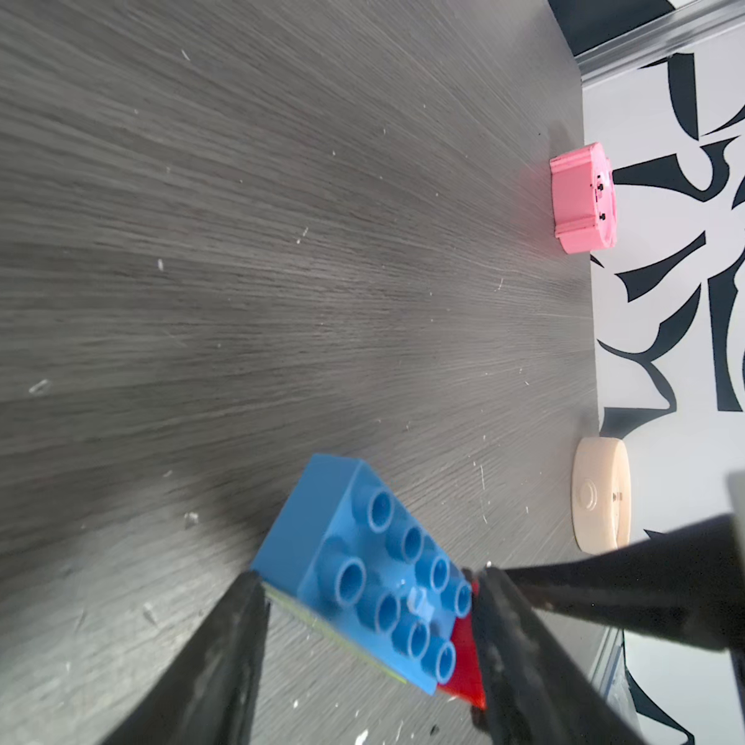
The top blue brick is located 17 millimetres from the end effector's fingertips.
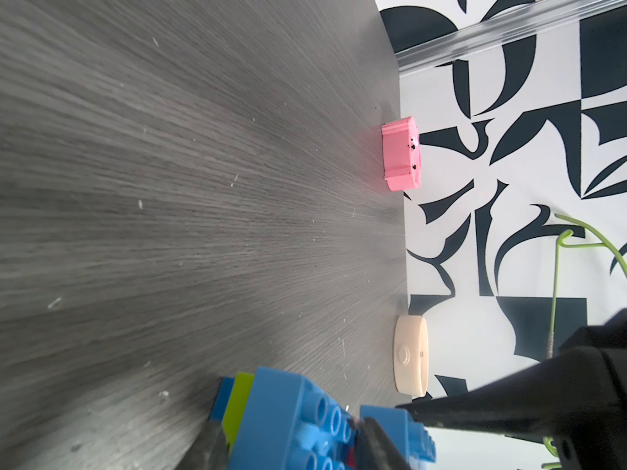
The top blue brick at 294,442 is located 13 millimetres from the end effector's fingertips.
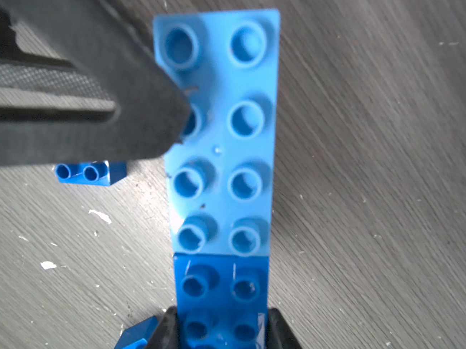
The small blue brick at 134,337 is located 115 millimetres from the end effector's fingertips.
